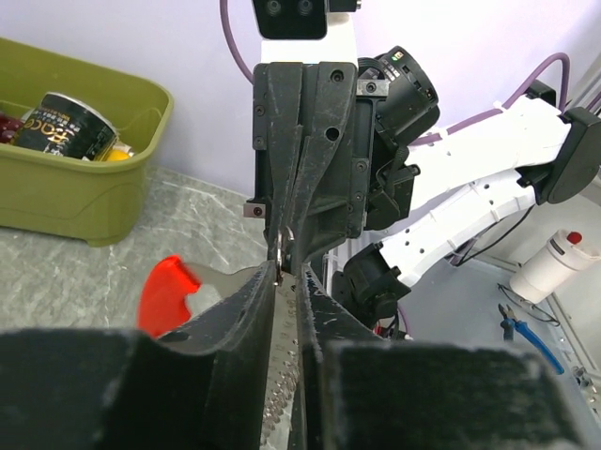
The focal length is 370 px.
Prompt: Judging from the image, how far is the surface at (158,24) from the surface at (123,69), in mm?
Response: Looks like 111 mm.

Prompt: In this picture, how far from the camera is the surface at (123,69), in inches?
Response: It's about 26.2 in away.

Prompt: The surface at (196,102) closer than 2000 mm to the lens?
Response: Yes

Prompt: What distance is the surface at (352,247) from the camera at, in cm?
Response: Estimated at 74.5 cm.

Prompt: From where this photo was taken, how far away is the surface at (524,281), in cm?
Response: Maybe 78.6 cm.

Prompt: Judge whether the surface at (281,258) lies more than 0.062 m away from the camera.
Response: Yes

